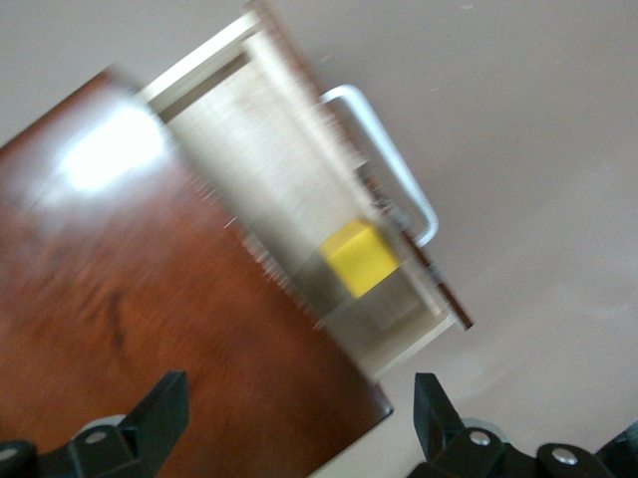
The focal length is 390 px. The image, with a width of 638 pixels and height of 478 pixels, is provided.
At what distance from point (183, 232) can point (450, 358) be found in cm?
46.3

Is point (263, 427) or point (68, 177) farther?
point (263, 427)

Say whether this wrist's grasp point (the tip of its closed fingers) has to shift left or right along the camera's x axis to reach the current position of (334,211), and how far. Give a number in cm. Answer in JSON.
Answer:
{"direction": "right", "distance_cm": 2.6}

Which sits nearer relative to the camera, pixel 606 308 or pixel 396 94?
pixel 396 94

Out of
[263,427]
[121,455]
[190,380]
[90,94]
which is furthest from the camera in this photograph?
[263,427]

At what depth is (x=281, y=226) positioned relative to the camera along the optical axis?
1.555ft

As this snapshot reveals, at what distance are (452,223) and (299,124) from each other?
0.250 meters

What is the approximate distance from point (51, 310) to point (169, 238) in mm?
98

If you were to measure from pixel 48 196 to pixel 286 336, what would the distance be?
0.636 ft

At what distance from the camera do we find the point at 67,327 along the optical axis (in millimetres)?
276

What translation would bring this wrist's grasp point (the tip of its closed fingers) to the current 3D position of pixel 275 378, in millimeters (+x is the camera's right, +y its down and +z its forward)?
(-28, 48, 150)

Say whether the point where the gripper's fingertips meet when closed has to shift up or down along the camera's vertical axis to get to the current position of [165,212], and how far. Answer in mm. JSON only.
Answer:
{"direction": "up", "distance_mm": 84}

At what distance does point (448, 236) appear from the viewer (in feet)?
1.778

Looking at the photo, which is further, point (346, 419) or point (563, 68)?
point (563, 68)

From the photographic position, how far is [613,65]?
0.525m

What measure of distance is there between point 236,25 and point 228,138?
0.152 metres

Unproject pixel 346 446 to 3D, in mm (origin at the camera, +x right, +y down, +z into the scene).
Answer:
(22, 181, 342)

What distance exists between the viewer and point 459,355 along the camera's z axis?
586 millimetres

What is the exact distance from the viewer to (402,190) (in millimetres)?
516

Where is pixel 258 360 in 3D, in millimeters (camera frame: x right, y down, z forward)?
(-51, 94, 308)

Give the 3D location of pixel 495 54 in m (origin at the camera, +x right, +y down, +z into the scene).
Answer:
(0.225, -0.245, 0.496)

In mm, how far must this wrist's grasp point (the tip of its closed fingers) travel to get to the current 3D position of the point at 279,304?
138

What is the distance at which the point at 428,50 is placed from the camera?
48.1cm

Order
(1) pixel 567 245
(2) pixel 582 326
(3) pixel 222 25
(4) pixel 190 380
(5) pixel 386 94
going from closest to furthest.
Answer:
1. (4) pixel 190 380
2. (3) pixel 222 25
3. (5) pixel 386 94
4. (1) pixel 567 245
5. (2) pixel 582 326

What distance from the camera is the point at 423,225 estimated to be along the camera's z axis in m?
0.532

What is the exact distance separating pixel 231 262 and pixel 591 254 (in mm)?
568

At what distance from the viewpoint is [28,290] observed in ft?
0.873
